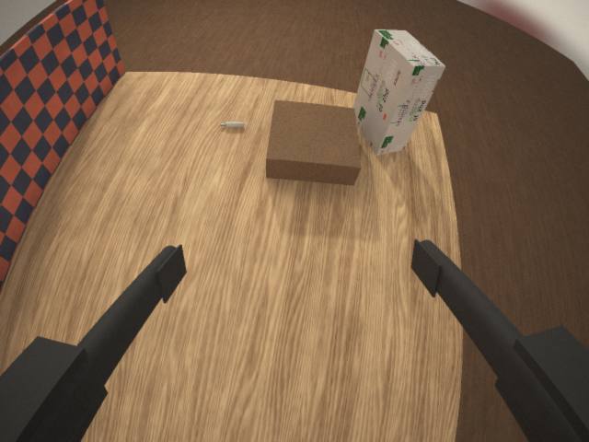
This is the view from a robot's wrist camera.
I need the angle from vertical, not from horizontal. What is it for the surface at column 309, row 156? around 90°
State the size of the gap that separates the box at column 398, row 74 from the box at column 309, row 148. around 0.016 meters
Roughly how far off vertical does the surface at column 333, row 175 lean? around 0°
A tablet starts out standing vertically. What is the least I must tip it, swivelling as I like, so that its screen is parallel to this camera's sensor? around 62°
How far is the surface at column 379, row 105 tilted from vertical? around 0°
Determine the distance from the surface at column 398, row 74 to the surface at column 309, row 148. around 0.179 meters
